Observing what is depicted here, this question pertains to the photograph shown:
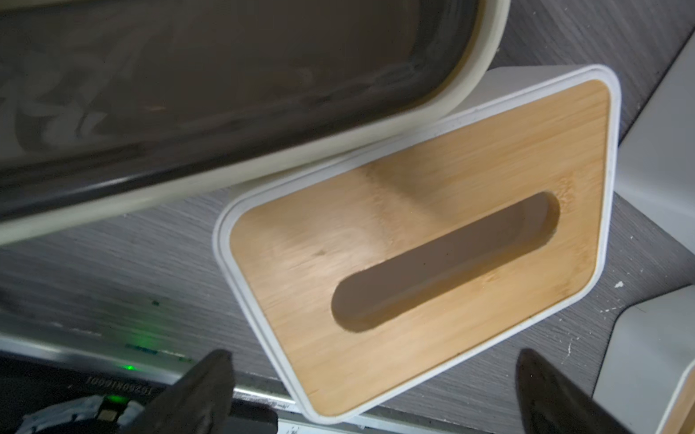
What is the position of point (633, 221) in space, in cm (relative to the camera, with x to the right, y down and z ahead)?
(24.7, 0.4, 24.1)

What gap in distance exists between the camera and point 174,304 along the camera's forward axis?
174 millimetres

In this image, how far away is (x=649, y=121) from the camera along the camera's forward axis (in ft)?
0.632

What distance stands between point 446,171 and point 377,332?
72 millimetres

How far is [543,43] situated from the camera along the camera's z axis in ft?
0.538

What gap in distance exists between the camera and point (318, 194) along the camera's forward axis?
105 mm

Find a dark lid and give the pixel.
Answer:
(164, 82)

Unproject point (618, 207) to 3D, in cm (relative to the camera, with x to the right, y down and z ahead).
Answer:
(22.3, -0.7, 23.0)

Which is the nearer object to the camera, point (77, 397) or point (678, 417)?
point (77, 397)

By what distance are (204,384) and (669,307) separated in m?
0.410

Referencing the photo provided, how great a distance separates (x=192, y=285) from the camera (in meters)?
0.172

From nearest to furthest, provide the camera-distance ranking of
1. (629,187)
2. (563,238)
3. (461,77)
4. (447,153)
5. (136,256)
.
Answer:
(461,77)
(447,153)
(563,238)
(136,256)
(629,187)

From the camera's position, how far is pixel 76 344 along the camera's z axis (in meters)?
0.170

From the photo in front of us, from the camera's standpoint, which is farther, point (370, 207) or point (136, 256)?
point (136, 256)

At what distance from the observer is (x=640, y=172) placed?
7.48 inches

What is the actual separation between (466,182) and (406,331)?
2.68 inches

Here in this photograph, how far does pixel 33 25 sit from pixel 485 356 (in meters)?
0.331

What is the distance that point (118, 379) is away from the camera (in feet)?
0.595
